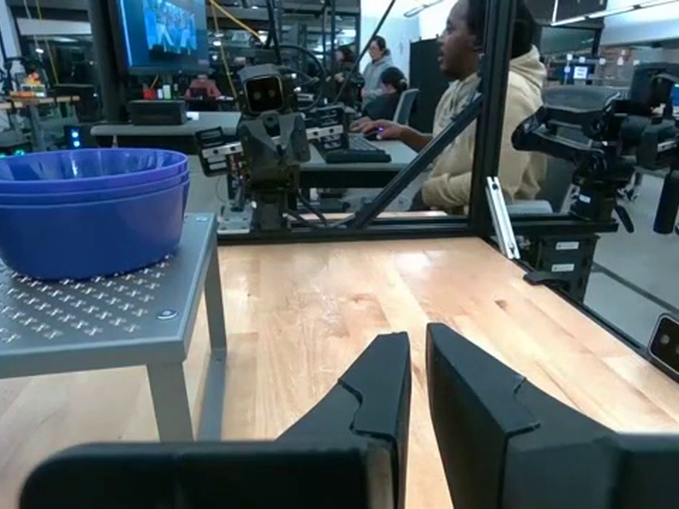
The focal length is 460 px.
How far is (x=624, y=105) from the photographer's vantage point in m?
0.704

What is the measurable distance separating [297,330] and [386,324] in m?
0.100

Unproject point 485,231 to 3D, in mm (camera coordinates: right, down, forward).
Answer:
(266, -42, 816)

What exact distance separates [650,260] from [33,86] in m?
4.855

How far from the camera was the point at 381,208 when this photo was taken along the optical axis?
31.20 inches

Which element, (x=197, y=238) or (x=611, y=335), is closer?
(x=197, y=238)

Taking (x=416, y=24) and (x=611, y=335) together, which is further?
(x=416, y=24)

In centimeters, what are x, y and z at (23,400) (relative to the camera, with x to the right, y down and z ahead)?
(-26.1, 12.2, 39.2)

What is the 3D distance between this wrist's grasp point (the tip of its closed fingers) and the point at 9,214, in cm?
23.5

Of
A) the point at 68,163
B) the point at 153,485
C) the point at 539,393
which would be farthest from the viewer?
the point at 68,163

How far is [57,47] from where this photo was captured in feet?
12.728

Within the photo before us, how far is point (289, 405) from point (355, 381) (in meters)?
0.331

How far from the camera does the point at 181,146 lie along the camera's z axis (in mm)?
1126

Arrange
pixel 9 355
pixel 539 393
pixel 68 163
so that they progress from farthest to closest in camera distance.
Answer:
1. pixel 68 163
2. pixel 9 355
3. pixel 539 393

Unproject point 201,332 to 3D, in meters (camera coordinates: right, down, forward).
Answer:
(-0.145, 0.083, 0.495)

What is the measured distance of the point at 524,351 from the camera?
0.465 metres

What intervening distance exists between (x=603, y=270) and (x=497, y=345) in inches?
102.23

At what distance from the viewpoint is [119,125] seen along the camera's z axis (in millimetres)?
1138

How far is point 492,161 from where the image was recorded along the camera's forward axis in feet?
2.572

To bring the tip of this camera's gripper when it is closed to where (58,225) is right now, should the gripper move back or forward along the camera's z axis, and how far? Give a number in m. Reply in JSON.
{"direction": "forward", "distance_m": 0.143}

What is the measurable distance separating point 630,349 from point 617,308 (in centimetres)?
215.5

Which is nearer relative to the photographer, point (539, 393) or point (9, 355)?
point (539, 393)

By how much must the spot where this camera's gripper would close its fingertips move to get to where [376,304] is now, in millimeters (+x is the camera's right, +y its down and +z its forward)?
(30, 41, 453)

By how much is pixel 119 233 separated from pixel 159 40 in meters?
1.303

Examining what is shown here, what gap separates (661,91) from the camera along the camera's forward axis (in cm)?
65.8

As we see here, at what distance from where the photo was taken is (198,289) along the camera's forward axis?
27.6 cm

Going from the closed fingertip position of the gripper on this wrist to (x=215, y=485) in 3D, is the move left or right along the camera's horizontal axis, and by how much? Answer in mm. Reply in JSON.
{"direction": "left", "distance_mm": 27}
